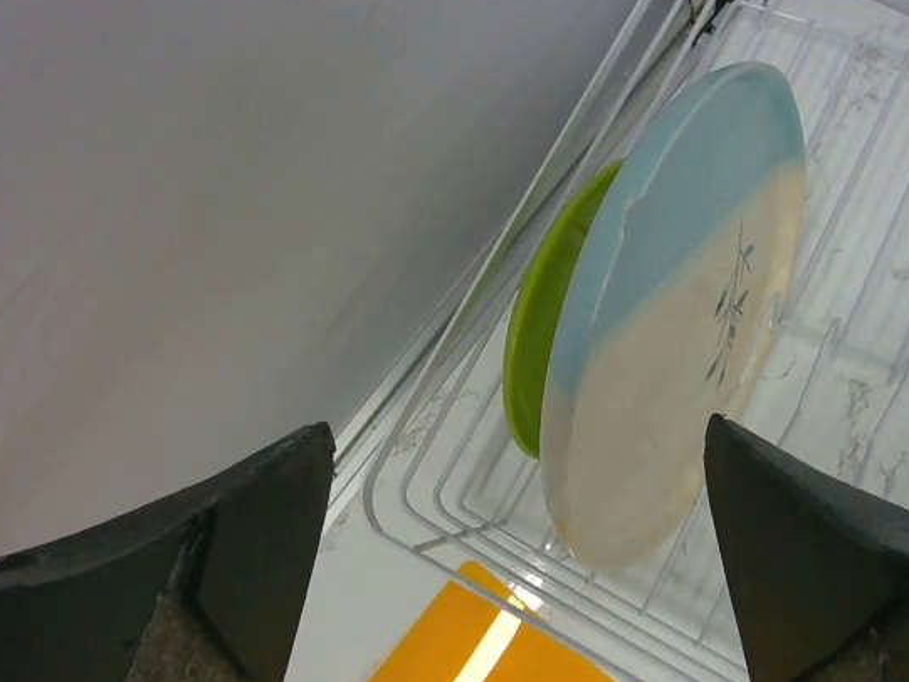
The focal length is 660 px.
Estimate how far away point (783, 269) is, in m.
0.339
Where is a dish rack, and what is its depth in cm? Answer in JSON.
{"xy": [904, 383], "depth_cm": 35.7}
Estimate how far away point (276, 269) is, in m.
0.302
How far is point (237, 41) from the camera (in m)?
0.219
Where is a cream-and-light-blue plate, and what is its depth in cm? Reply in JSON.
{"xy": [679, 279], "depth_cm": 24.4}
